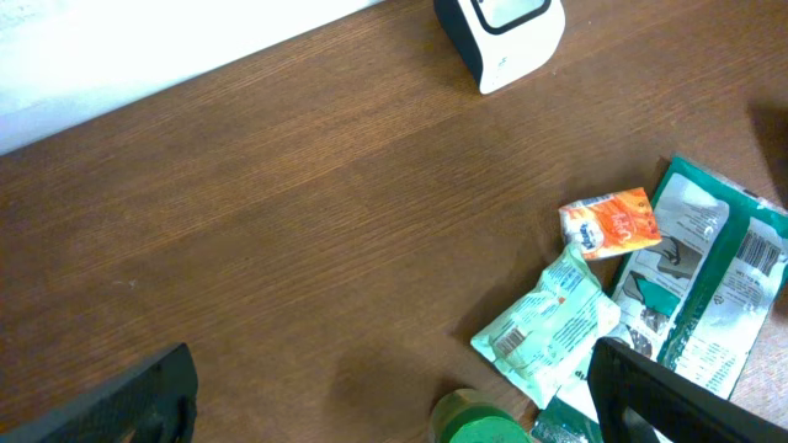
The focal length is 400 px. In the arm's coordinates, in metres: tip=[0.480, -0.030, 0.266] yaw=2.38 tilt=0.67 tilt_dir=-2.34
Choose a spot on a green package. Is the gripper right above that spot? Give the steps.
Green package: at (537, 340)
Where the gripper would land: (391, 324)
Gap right in the image ≈ 0.124 m
Gap up in the image ≈ -0.013 m
Image right, in the arm's axes = (cos(yaw), sin(yaw)) = (cos(2.38), sin(2.38)) = (-0.724, 0.690)
Image up, in the arm's axes = (-sin(yaw), cos(yaw)) = (-0.690, -0.724)
Move = gap right × image right + gap up × image up = 0.124 × (-0.724, 0.690) + (-0.013) × (-0.690, -0.724) = (-0.081, 0.095) m
Goal = tip + move = (0.480, -0.030) + (-0.081, 0.095) = (0.399, 0.065) m
Distance to move = √((-0.081)² + 0.095²) = 0.125 m
Lined up (within 0.02 m)? 0.125 ≥ 0.02, so no
